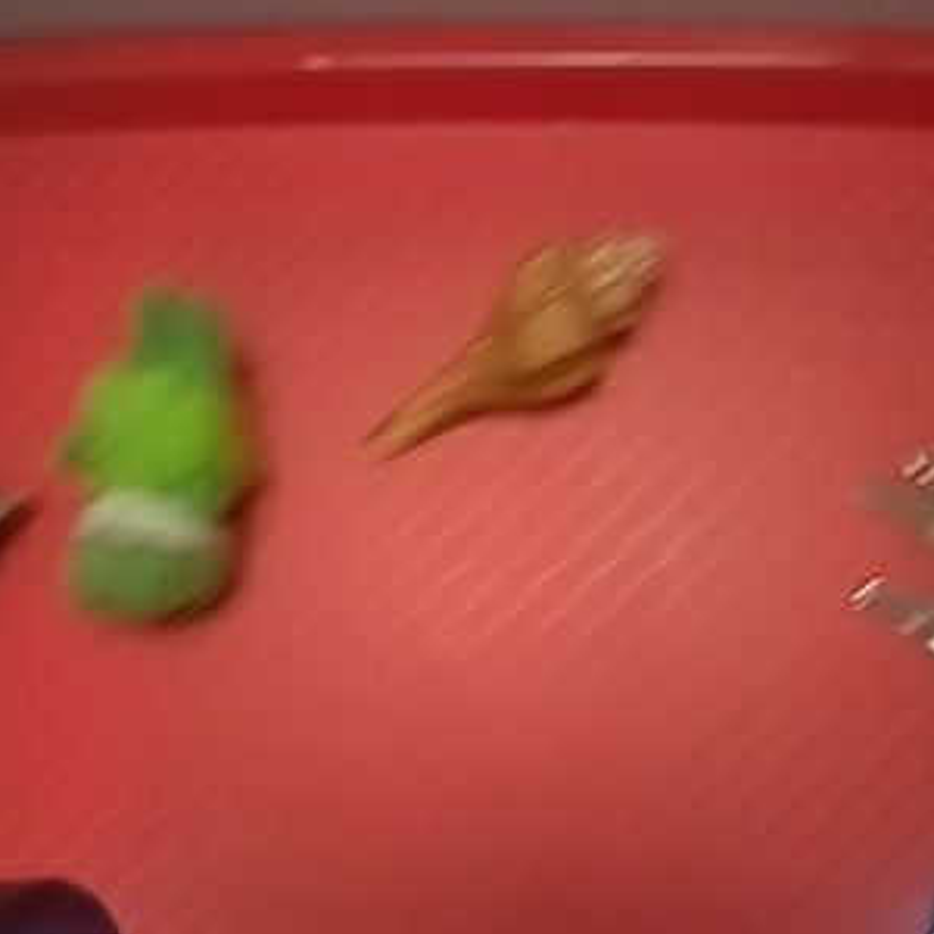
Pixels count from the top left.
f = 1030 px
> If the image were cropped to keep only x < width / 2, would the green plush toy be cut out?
no
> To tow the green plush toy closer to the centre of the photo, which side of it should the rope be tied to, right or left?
right
